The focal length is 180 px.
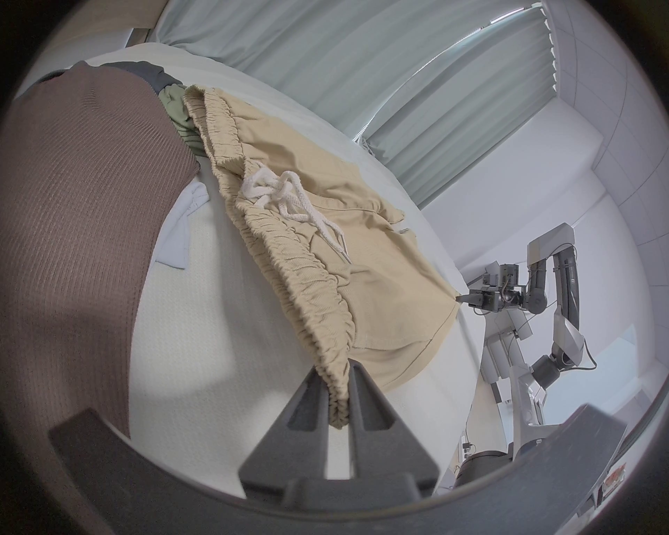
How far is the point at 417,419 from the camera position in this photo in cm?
14.6

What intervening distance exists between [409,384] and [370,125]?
1.51 meters

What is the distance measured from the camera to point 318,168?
0.780 ft

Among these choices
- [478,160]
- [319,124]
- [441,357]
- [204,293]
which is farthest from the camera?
[478,160]

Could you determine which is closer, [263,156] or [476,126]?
[263,156]

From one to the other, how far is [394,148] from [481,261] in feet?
5.67

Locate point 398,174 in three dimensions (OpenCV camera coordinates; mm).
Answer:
(639, -926, 1617)

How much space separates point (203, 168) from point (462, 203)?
2.45 metres

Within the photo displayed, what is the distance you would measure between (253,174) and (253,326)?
10.8 centimetres

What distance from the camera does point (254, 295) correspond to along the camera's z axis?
0.12 meters

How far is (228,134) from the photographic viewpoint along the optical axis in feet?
0.41

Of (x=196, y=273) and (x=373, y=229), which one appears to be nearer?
(x=196, y=273)

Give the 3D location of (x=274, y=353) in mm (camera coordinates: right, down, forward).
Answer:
(-37, 54, 104)

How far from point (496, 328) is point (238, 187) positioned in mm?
3002

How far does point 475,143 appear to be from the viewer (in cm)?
131.8

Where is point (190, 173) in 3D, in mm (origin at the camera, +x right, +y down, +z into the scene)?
(-122, -79, 117)

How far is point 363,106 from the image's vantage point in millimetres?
946

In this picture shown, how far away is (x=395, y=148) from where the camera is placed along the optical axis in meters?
1.32

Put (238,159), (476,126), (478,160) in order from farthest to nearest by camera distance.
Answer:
(478,160), (476,126), (238,159)

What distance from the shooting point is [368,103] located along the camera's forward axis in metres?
0.93

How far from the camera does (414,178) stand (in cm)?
164.4

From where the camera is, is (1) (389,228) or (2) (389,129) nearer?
(1) (389,228)

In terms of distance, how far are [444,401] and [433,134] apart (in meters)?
1.84
